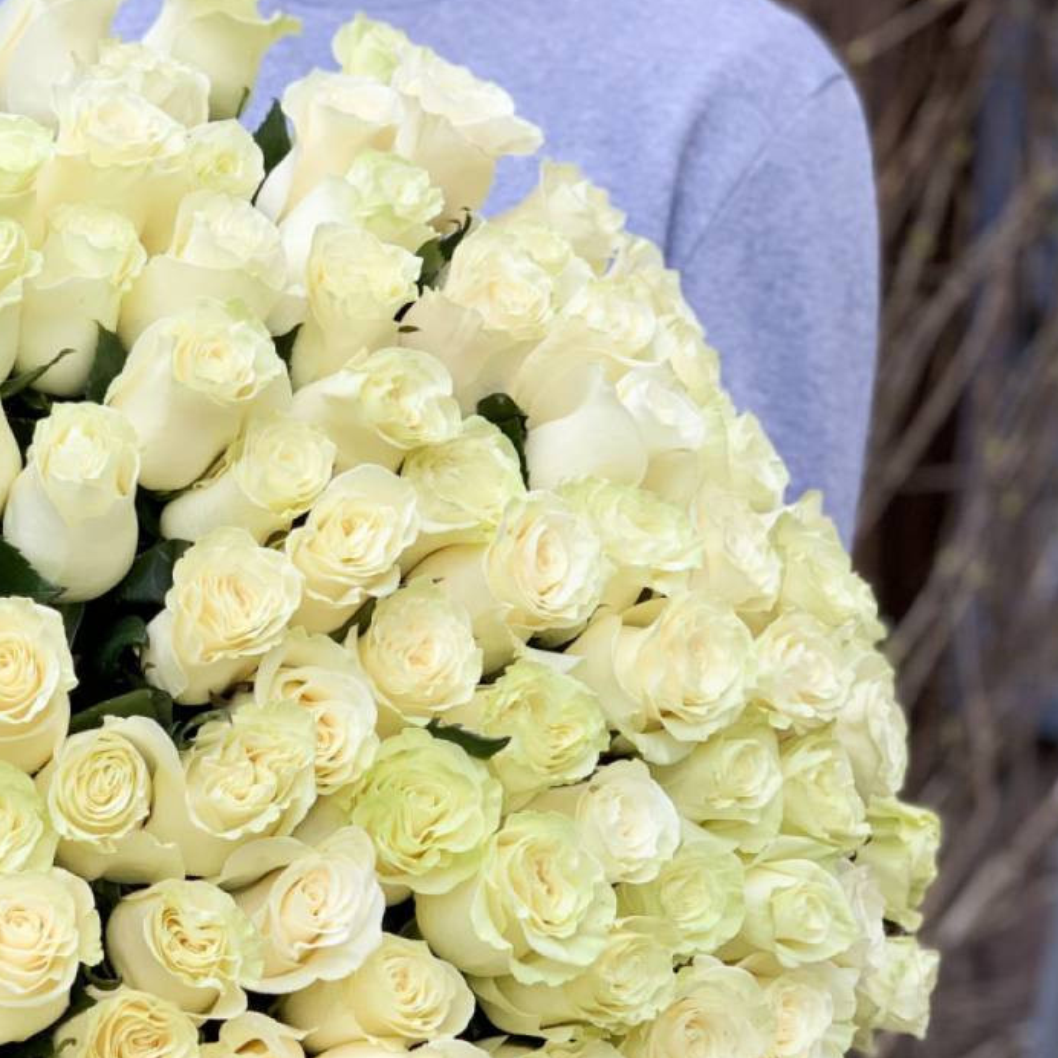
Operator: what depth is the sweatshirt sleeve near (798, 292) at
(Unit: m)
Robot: 1.713
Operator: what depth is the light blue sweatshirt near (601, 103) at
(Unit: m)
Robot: 1.727
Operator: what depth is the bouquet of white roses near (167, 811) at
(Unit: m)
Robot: 1.380
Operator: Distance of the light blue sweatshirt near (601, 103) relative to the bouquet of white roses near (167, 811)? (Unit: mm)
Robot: 521
